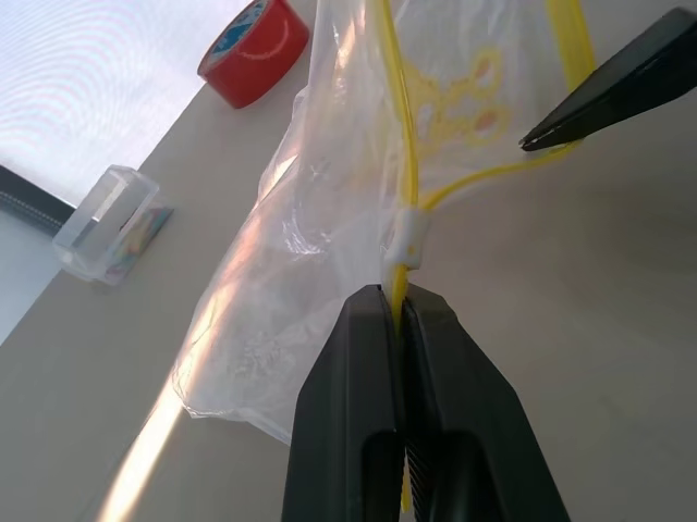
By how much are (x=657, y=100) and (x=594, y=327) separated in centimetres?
6.1

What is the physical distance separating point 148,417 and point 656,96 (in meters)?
0.253

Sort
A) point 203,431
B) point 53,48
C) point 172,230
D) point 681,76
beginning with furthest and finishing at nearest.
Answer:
point 53,48
point 172,230
point 203,431
point 681,76

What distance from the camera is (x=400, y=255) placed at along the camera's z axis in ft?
0.289

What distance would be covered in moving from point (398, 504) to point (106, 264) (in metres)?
0.378

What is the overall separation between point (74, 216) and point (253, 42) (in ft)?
0.814

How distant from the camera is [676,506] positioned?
8.4cm

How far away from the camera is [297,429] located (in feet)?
0.207

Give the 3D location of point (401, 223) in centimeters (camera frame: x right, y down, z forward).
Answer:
(1.1, -0.9, 9.0)

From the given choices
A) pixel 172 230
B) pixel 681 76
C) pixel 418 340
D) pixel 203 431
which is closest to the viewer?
pixel 418 340

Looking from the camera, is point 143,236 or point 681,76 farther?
point 143,236

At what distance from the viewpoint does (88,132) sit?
28.21 inches

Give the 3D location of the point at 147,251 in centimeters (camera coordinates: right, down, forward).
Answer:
(-17.8, -1.1, 37.9)

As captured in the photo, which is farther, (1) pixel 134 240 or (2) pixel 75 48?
(2) pixel 75 48

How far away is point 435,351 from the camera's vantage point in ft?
0.227

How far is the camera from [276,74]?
15.68 inches

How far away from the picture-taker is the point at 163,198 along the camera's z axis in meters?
0.395

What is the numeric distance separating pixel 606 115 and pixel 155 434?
0.233 m

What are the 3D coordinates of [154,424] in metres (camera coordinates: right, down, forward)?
(-0.100, 0.083, 0.221)

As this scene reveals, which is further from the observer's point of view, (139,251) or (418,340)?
(139,251)

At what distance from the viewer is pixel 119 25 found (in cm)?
68.4

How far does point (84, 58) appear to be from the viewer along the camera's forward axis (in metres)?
0.677

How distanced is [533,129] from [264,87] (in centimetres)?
32.7
